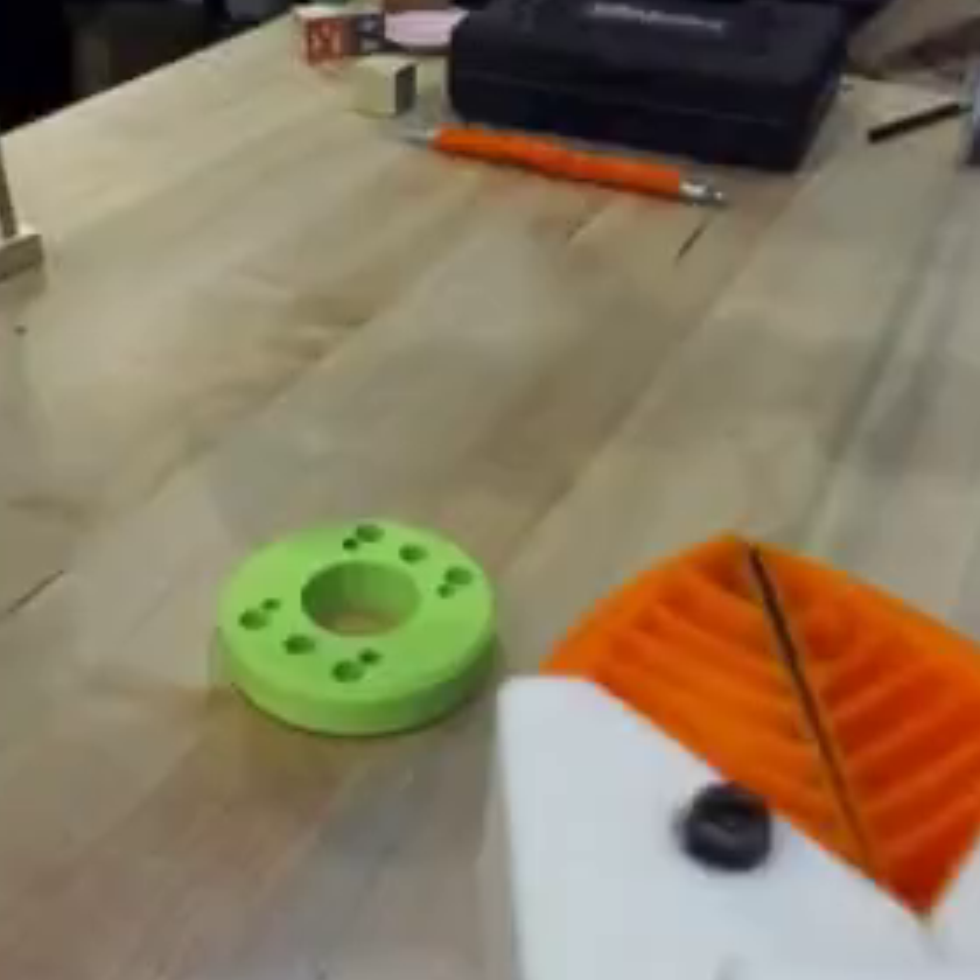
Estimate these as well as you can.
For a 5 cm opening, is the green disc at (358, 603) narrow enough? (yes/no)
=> No.
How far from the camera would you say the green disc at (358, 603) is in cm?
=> 43.0 cm.
